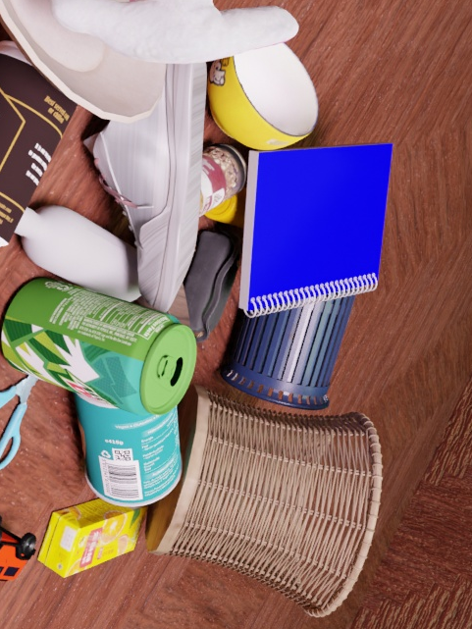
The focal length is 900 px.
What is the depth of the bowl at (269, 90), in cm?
87.7
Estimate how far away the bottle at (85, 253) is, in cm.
73.8
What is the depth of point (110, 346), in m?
0.687
